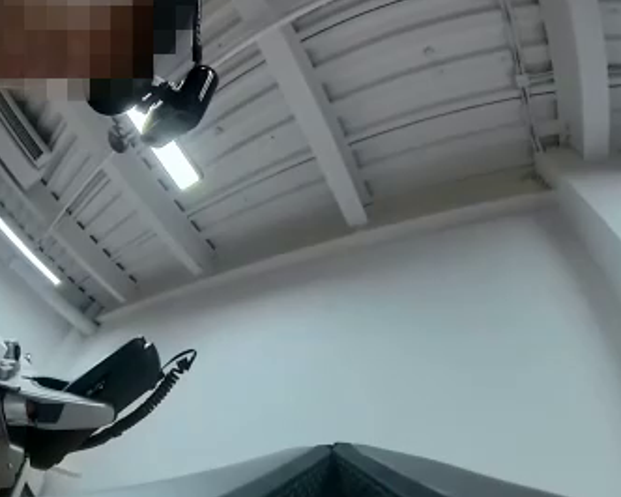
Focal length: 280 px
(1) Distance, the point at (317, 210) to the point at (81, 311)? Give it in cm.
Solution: 430.8 cm
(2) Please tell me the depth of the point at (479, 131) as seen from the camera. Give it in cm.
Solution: 169.0 cm
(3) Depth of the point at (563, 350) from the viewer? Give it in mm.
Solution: 820 mm
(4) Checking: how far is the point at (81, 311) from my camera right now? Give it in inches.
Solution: 154.9 in
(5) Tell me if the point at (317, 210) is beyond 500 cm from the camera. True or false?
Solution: false
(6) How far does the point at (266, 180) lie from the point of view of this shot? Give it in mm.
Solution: 2287 mm
